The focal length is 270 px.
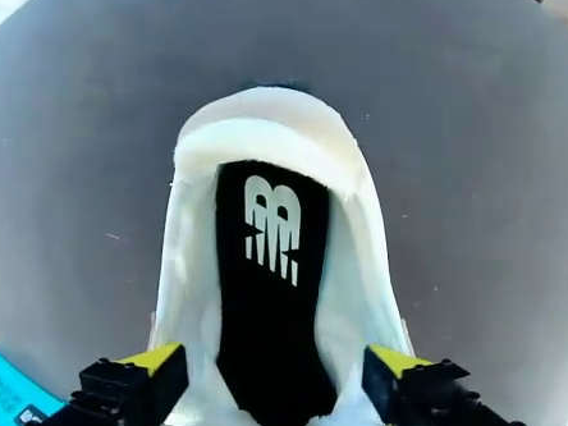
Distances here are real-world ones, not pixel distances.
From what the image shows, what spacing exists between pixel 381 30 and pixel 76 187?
0.28 metres

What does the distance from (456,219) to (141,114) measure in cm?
25.0

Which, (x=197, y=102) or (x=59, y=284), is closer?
(x=197, y=102)

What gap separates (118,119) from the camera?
0.592 feet

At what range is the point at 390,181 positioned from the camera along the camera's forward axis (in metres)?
0.17

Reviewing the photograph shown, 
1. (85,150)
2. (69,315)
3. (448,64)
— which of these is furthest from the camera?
(69,315)

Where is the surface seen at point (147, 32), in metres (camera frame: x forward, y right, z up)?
(0.170, -0.111, 0.158)

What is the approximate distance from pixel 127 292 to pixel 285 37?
0.24 m

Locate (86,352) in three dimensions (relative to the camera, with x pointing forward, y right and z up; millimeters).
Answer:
(212, -222, -148)

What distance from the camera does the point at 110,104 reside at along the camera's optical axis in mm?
179

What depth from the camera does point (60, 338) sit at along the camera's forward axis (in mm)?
214

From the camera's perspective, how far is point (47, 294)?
20.8 cm

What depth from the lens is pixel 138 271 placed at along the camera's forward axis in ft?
0.64

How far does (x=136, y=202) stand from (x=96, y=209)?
4.5cm

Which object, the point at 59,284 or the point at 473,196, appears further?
the point at 59,284

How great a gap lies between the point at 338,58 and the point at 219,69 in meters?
0.08

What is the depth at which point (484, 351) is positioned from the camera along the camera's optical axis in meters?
0.18

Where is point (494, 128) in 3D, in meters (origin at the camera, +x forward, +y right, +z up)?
(0.162, 0.169, 0.074)

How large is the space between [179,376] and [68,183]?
0.21 meters

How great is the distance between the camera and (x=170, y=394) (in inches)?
2.97

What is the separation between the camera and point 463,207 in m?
0.17

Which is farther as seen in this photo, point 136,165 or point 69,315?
point 69,315

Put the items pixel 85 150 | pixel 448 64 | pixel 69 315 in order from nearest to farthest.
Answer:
1. pixel 448 64
2. pixel 85 150
3. pixel 69 315
